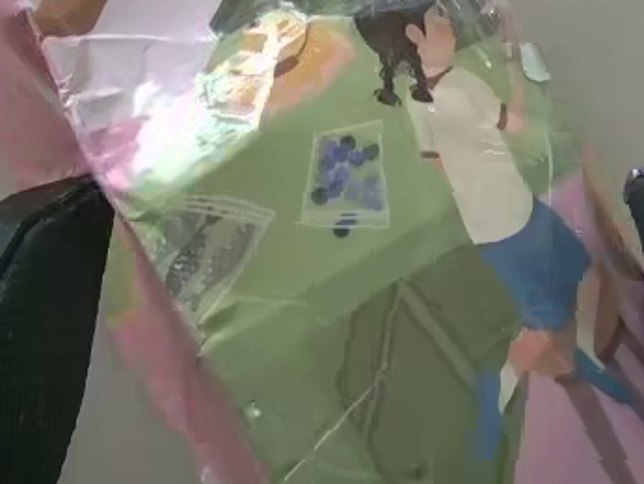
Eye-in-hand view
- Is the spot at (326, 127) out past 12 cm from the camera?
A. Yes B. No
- B. No
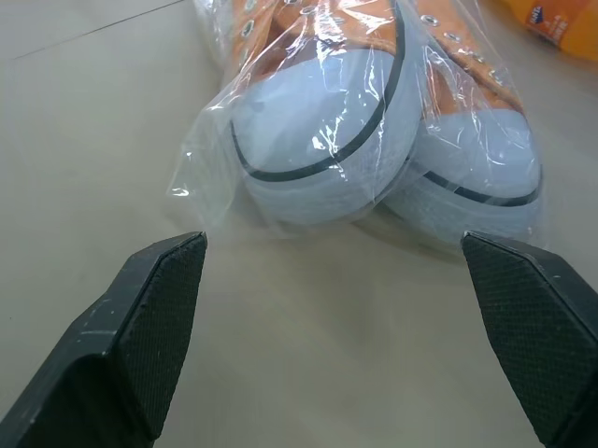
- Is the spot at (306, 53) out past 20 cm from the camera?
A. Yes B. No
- B. No
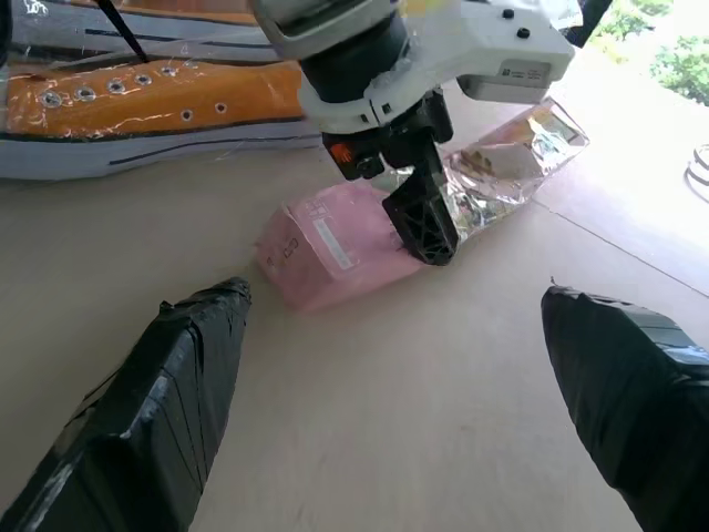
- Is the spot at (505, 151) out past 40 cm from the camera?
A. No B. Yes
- A. No
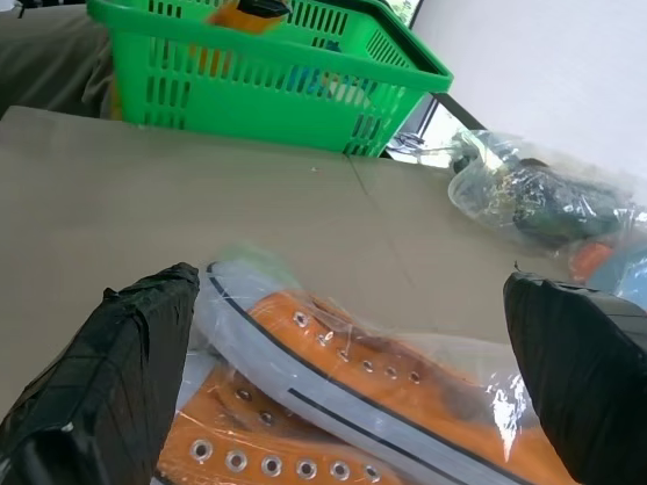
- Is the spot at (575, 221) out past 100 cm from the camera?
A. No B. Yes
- A. No
